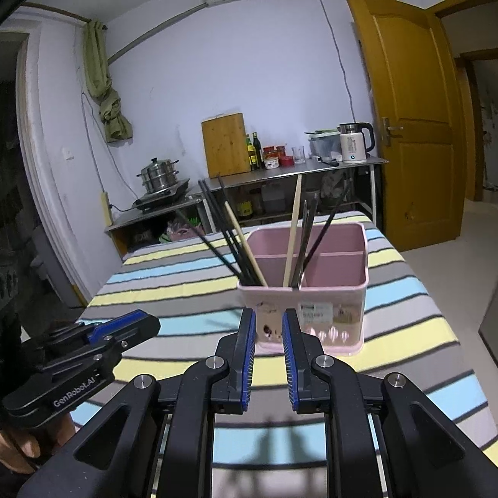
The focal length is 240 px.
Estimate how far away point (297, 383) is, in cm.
7.3
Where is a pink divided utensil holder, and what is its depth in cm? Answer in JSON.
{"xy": [329, 300], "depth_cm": 23.6}
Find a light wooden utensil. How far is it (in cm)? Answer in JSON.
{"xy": [292, 234], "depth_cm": 24.6}
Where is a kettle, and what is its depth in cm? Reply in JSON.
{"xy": [354, 149], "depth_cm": 115.5}
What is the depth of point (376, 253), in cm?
44.9
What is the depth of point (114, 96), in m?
1.206
